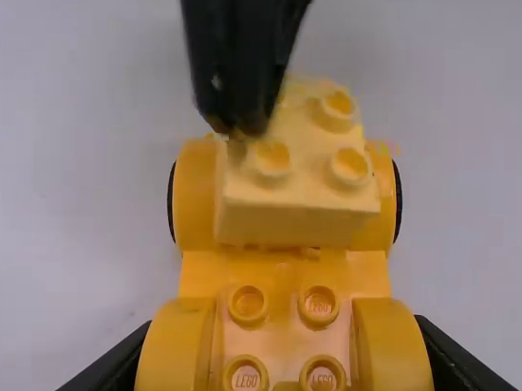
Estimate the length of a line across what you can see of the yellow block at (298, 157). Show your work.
True span ≈ 3.8 cm
Edges: (297, 246), (300, 80)
Apparent span = √((300 − 297)² + (246 − 80)²) = 166 px
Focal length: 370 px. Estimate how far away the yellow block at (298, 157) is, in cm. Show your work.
Distance from the camera = focal length × true span / apparent span = 370 × 3.8 / 166 = 8.5 cm
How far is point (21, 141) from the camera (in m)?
0.14
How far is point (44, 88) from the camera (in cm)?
15.1
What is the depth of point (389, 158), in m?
0.10
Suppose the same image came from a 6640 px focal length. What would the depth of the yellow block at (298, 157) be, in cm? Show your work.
Distance from the camera = focal length × true span / apparent span = 6640 × 3.8 / 166 = 152.0 cm
